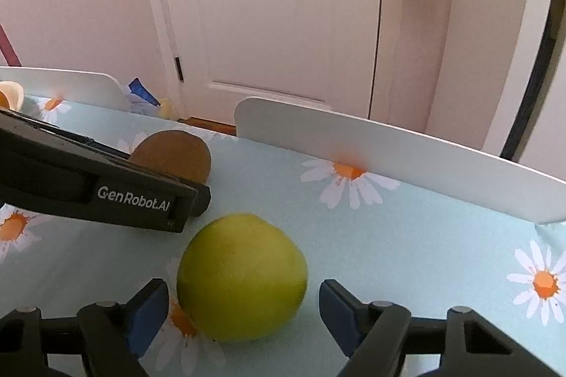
### Suppose the image is a map with north at the bottom. Is the round green apple north of the brown kiwi?
Yes.

### If you spun the picture half a turn, which of the round green apple or the brown kiwi would sit lower in the frame?
The brown kiwi.

### Suppose two grippers wait at opposite side edges of the image. Which one, right or left, has the longer reach to the brown kiwi?
Right.

